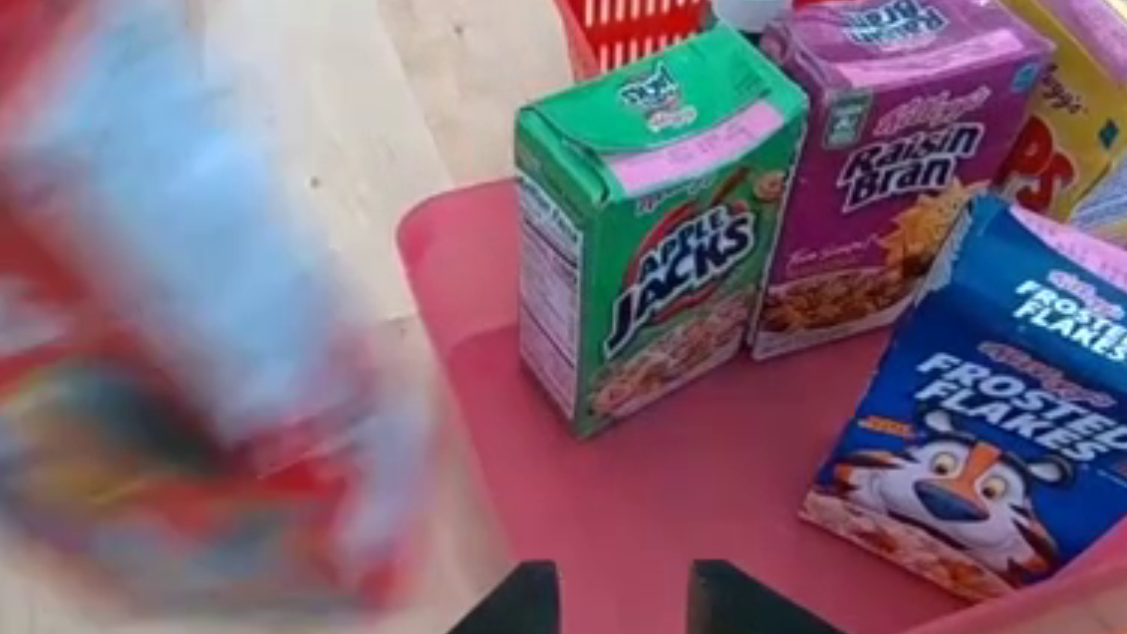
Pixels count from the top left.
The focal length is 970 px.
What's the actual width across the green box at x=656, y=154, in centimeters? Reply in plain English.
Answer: The green box at x=656, y=154 is approximately 8.0 cm in width.
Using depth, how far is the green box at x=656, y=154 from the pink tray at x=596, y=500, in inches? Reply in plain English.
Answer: Taking depth into account, the green box at x=656, y=154 and the pink tray at x=596, y=500 are 5.0 in apart.
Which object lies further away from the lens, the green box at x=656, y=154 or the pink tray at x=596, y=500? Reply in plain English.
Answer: In terms of distance to the camera, between the green box at x=656, y=154 and the pink tray at x=596, y=500 the larger belongs to the pink tray.
